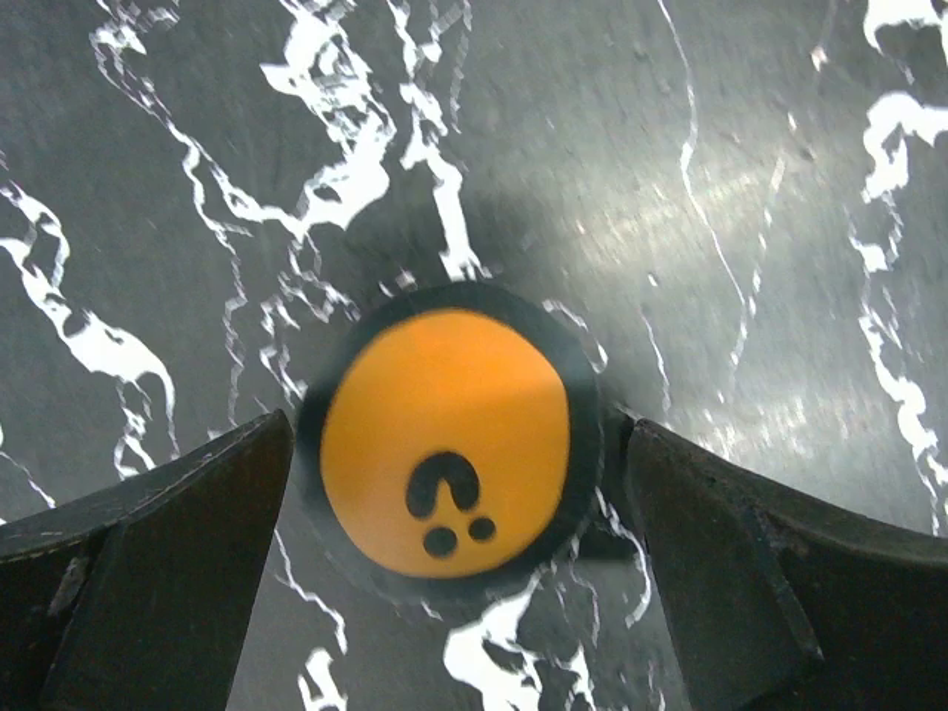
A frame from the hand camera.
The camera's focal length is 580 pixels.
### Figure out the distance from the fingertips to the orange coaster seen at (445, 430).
0.7 cm

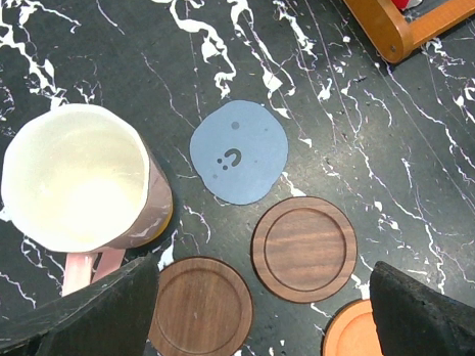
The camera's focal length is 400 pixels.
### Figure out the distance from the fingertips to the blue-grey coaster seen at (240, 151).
21.0 cm

